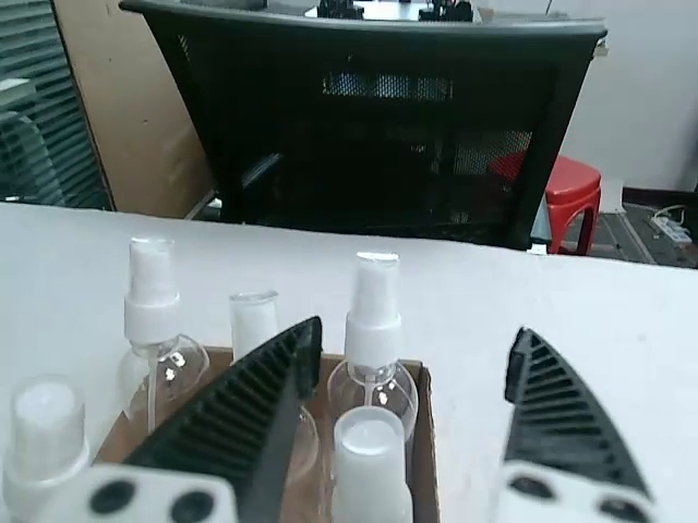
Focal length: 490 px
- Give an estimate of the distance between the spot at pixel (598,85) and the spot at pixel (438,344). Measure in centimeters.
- 183.7 centimeters
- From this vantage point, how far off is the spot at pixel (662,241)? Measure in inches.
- 71.1 inches
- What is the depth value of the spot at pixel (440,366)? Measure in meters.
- 0.377 meters
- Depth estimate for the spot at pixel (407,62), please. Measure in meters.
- 0.538 meters
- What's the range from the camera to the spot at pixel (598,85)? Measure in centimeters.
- 185.9 centimeters
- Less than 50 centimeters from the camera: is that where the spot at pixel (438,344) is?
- Yes
